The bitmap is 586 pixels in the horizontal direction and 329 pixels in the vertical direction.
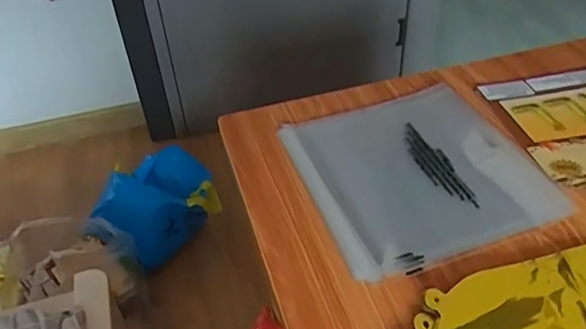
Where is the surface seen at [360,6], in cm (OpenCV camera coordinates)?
(18.7, -43.6, 146.2)

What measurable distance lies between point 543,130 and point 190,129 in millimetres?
1391

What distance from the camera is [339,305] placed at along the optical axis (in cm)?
39.3

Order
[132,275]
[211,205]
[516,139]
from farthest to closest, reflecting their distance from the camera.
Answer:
[211,205] → [132,275] → [516,139]

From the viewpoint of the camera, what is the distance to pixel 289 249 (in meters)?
0.434

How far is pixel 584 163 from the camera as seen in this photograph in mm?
490

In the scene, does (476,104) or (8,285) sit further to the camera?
(8,285)

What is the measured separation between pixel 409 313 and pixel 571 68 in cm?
38.3

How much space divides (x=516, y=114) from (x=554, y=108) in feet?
0.142

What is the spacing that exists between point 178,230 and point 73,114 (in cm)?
54.8

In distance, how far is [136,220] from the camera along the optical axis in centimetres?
135.0

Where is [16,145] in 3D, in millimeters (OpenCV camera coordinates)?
(-896, -62, 1718)

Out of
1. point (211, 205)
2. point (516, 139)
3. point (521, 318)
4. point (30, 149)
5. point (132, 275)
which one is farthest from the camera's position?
point (30, 149)

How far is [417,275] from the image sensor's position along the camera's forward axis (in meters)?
0.409

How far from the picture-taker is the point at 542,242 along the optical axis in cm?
43.1

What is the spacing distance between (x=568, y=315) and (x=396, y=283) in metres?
0.121

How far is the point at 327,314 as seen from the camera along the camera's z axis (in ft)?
1.269

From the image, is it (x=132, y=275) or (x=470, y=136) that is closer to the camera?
(x=470, y=136)

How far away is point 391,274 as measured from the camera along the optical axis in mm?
410

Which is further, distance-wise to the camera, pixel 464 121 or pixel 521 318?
pixel 464 121

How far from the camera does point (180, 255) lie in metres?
1.316

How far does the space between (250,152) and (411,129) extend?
164 millimetres

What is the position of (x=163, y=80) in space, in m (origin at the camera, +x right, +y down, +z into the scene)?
(-0.382, -0.249, 1.565)
